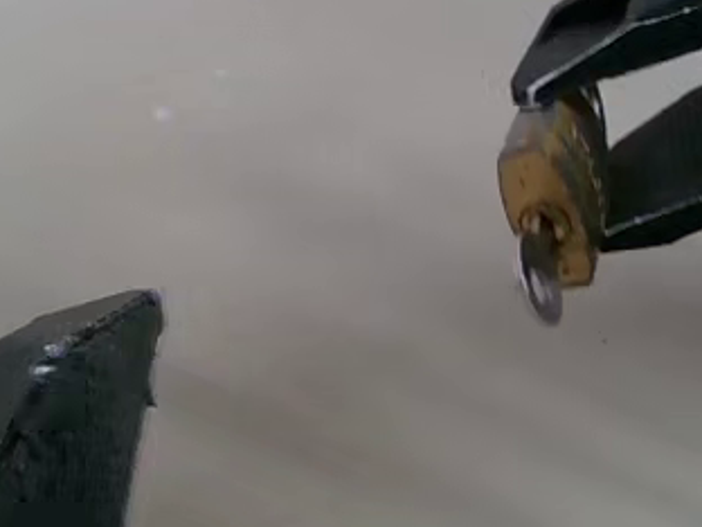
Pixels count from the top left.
[request] What distance separates pixel [401, 525] from the camera? Tell me briefly.
[reply] Pixel [401, 525] has a depth from the camera of 189 mm.
[request] Given pixel [356, 458] and pixel [633, 41], return the one closer to the camera. Tell me briefly.
[reply] For pixel [356, 458] versus pixel [633, 41], closer to the camera is pixel [633, 41].
[request] From the camera's point of view, is pixel [394, 444] more than 400 mm away? Answer yes or no.
[reply] No
[request] Quick one: depth of pixel [151, 115]? Tell me briefly.
[reply] The camera sees pixel [151, 115] at a depth of 259 mm.
[request] Report the depth value at pixel [129, 442]. Tell me briefly.
[reply] The z-distance from the camera to pixel [129, 442] is 94 mm.
